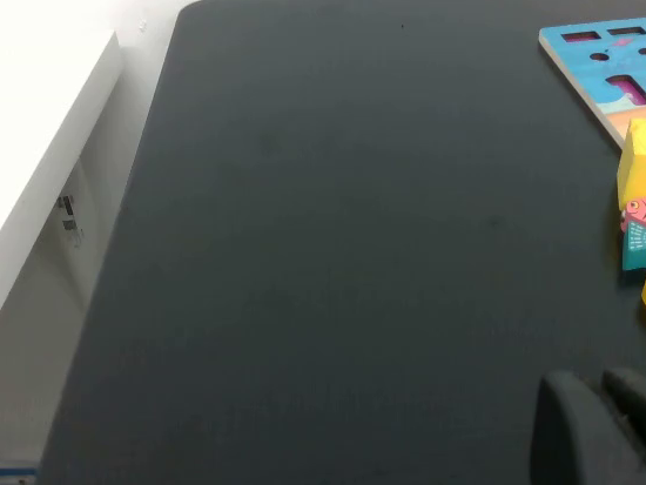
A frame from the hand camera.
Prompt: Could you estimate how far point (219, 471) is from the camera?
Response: approximately 27 centimeters

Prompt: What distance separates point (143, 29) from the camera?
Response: approximately 69 centimeters

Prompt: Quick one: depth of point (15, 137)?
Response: approximately 52 centimeters

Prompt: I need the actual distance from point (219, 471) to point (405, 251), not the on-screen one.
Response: approximately 15 centimeters

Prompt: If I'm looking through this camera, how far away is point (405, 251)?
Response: approximately 36 centimeters

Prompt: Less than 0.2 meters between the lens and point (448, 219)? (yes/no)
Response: no

